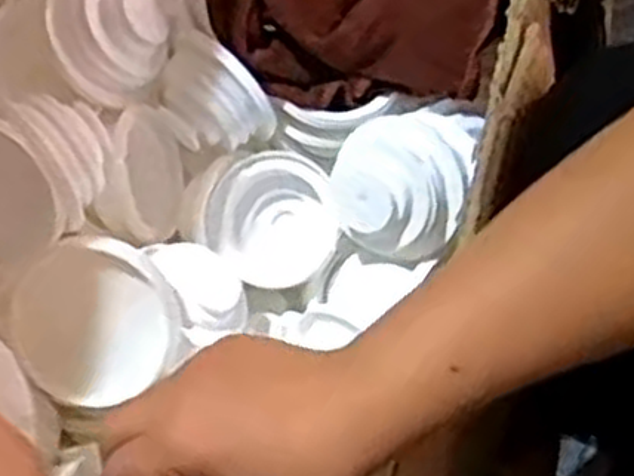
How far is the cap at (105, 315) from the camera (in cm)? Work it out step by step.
Endpoints: (4, 325), (183, 325)
Real size ≈ 8.8 cm
Apparent size = 183 − 4 = 179 px
Focal length ≈ 1040 px
Depth = focal length × real size ÷ apparent size = 1040 × 8.8 ÷ 179 = 51.1 cm
